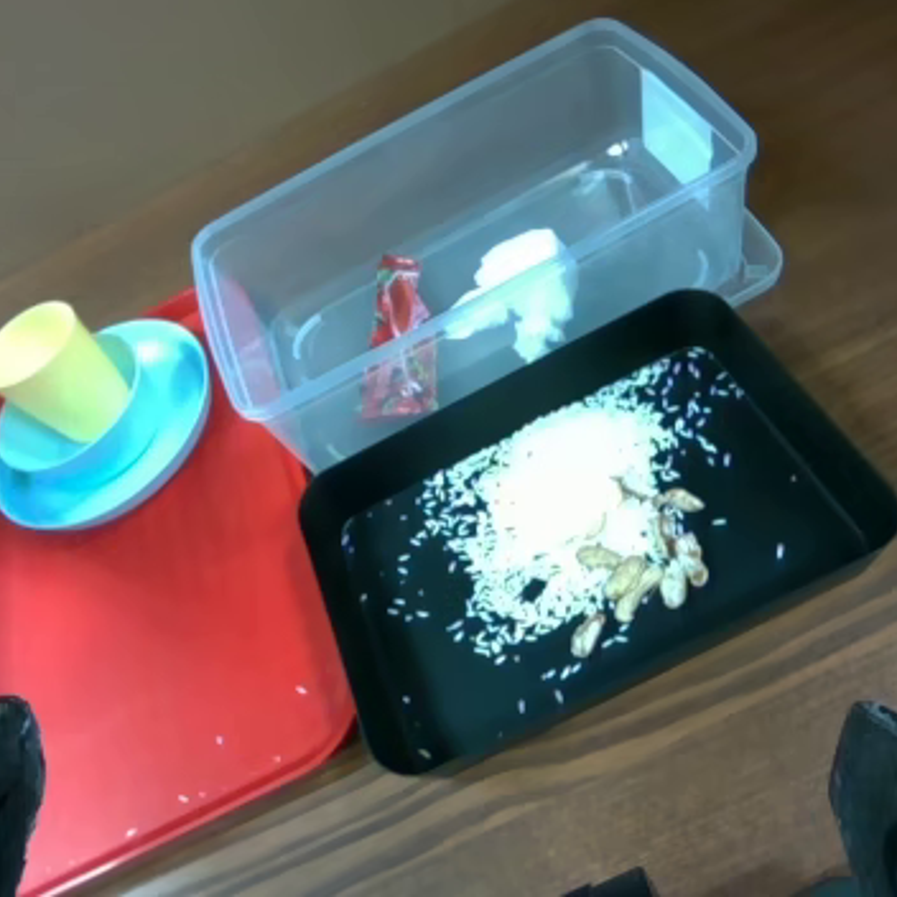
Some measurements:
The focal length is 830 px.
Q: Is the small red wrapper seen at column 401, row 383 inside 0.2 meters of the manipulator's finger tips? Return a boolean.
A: false
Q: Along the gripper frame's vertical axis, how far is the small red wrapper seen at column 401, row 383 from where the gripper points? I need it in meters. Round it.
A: down: 0.09 meters
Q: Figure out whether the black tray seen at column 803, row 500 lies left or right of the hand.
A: right
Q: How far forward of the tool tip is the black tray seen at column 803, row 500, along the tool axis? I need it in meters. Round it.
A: 0.29 meters
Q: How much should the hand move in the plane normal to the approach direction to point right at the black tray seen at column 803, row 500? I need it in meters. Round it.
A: right: 0.18 meters and down: 0.13 meters
